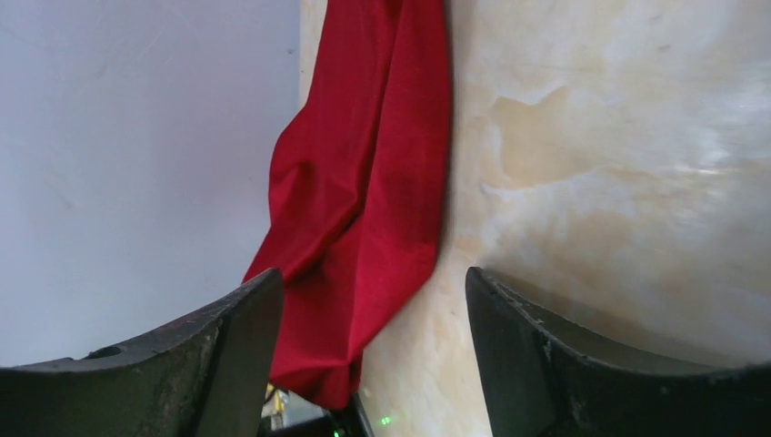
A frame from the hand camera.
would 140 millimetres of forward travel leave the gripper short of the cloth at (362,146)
No.
